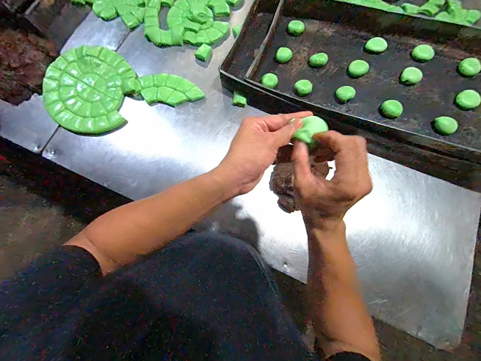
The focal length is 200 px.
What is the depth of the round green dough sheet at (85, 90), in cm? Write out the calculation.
Edges: (42, 86), (140, 86)
Real span ≈ 31.0 cm
Span in pixels = 140 - 42 = 98 px
Distance = focal length * real span / span in pixels = 200 * 31.0 / 98 = 63.3 cm
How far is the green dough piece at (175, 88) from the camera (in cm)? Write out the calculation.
Edges: (139, 93), (204, 93)
Real span ≈ 20.6 cm
Span in pixels = 204 - 139 = 65 px
Distance = focal length * real span / span in pixels = 200 * 20.6 / 65 = 63.4 cm
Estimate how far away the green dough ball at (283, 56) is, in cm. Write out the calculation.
Edges: (275, 55), (292, 55)
Real span ≈ 5.6 cm
Span in pixels = 292 - 275 = 17 px
Distance = focal length * real span / span in pixels = 200 * 5.6 / 17 = 65.9 cm
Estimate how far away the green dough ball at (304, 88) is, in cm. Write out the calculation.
Edges: (293, 87), (312, 87)
Real span ≈ 5.8 cm
Span in pixels = 312 - 293 = 19 px
Distance = focal length * real span / span in pixels = 200 * 5.8 / 19 = 61.1 cm
